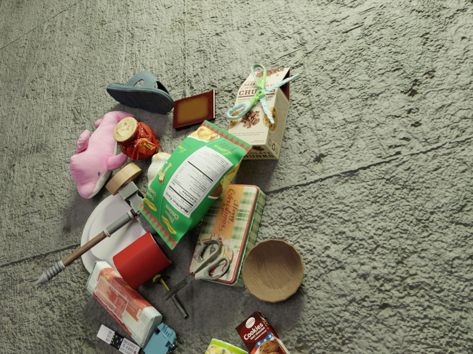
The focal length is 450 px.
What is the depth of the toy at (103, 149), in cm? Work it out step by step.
Edge pixels: (133, 114), (73, 179)
Actual size across the view: about 23.3 cm
Apparent size = sqrt((133 - 73)^2 + (179 - 114)^2) = 88 px
Distance from the camera = focal length * actual size / apparent size = 450 * 23.3 / 88 = 119.1 cm
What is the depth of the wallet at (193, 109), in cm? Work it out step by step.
Edge pixels: (173, 116), (214, 103)
Actual size across the view: about 11.0 cm
Apparent size = sqrt((214 - 173)^2 + (116 - 103)^2) = 43 px
Distance from the camera = focal length * actual size / apparent size = 450 * 11.0 / 43 = 115.1 cm
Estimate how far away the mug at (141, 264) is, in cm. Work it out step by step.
Edge pixels: (120, 275), (159, 247)
Actual size across the view: about 10.5 cm
Apparent size = sqrt((159 - 120)^2 + (275 - 247)^2) = 48 px
Distance from the camera = focal length * actual size / apparent size = 450 * 10.5 / 48 = 98.4 cm
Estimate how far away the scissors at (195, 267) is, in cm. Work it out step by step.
Edge pixels: (213, 239), (167, 299)
Actual size across the view: about 14.8 cm
Apparent size = sqrt((213 - 167)^2 + (299 - 239)^2) = 76 px
Distance from the camera = focal length * actual size / apparent size = 450 * 14.8 / 76 = 87.6 cm
